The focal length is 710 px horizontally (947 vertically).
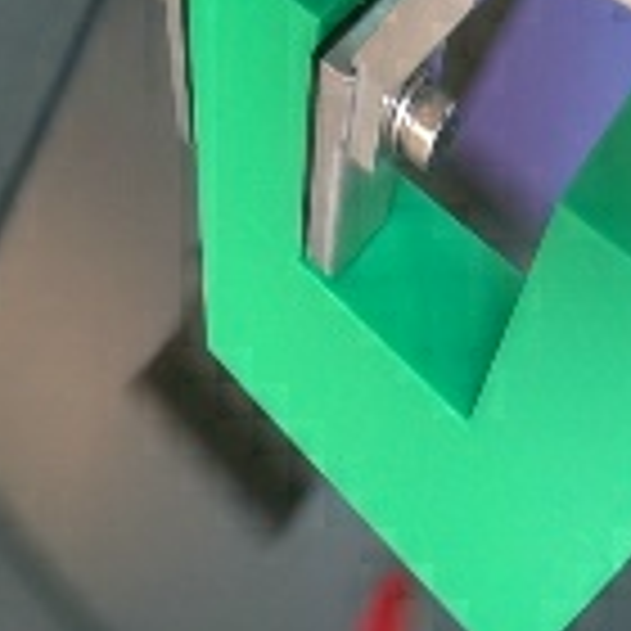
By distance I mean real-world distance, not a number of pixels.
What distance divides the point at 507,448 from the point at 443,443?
15 mm

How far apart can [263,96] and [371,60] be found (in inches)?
1.07

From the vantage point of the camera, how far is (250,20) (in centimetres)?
12.4

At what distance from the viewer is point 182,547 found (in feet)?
1.570

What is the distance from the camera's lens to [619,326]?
101 millimetres

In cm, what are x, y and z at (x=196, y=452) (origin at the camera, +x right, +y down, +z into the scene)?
(-7.5, 6.4, 43.3)

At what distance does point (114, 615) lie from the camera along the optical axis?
1.616ft

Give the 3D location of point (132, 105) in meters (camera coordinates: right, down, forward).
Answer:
(-0.124, -0.107, 0.467)

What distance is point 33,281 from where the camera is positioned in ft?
1.609

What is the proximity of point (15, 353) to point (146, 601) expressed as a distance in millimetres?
165

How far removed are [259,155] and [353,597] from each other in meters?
0.356

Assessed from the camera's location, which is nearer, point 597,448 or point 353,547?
point 597,448

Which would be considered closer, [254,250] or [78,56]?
[254,250]

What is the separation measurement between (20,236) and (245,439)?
0.202 m

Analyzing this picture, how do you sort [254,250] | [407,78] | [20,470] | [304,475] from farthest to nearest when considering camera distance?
[20,470], [304,475], [254,250], [407,78]

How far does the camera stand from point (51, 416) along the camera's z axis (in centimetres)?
49.4

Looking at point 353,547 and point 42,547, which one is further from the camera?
point 42,547

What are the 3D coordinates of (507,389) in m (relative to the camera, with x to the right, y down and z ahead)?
(0.032, 0.009, 0.124)

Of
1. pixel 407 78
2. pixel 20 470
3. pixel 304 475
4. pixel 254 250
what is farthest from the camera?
pixel 20 470

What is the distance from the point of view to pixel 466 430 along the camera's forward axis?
0.136 meters

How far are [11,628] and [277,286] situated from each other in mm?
416

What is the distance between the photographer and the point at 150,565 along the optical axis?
1.589 feet

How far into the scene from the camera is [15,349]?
0.497 meters
